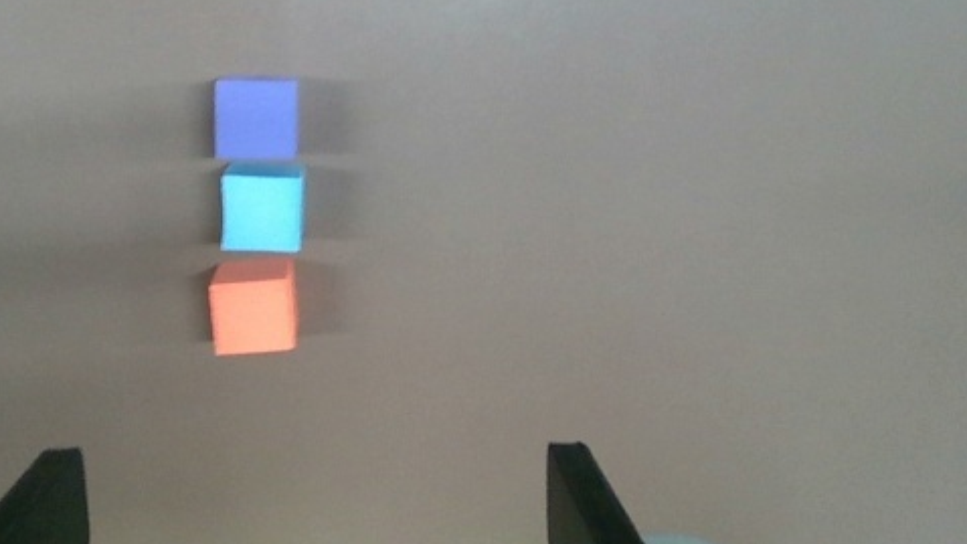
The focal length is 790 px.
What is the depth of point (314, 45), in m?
0.648
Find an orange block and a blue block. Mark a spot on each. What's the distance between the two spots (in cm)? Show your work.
Orange block: at (249, 292), depth ≈ 63.0 cm
Blue block: at (264, 195), depth ≈ 61.5 cm
Difference in the image plane ≈ 8.0 cm
Depth difference = 63.0 − 61.5 = 1.5 cm
Straight-line distance = √(difference in the image plane² + depth difference²) = √(8.0² + 1.5²) = 8.1 cm
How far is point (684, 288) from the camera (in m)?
0.710
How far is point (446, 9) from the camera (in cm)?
64.7
